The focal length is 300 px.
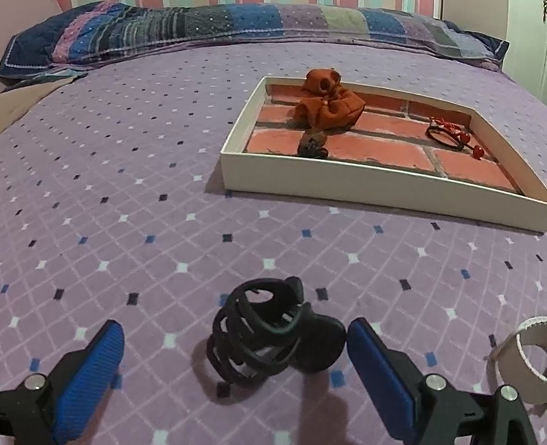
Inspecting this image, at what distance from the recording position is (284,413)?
0.368 feet

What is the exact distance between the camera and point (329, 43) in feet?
2.856

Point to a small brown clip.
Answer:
[313, 144]

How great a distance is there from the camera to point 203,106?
39.8 centimetres

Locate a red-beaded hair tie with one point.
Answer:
[449,136]

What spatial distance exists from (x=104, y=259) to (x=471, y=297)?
24.5 cm

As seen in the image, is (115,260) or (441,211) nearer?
(115,260)

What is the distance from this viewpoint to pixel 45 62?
0.759 m

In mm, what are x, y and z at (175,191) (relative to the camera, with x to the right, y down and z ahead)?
(-80, -26, 236)

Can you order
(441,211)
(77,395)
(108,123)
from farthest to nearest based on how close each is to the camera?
(108,123) → (441,211) → (77,395)

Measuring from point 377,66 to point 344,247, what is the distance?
0.628 metres

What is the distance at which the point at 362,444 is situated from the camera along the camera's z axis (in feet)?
0.328

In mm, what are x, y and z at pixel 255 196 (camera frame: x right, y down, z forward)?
(-14, -20, 231)

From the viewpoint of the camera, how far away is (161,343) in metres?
0.134

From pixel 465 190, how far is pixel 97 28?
1253mm

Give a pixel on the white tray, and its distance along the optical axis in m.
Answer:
[377,182], 0.212 m

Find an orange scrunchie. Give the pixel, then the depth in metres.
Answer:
[327, 104], 0.312 metres

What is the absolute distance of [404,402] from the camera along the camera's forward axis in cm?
6.5

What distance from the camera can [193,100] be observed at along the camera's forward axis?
42.3 cm

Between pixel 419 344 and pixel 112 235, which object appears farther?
pixel 112 235

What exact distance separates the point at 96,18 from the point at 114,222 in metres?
1.252
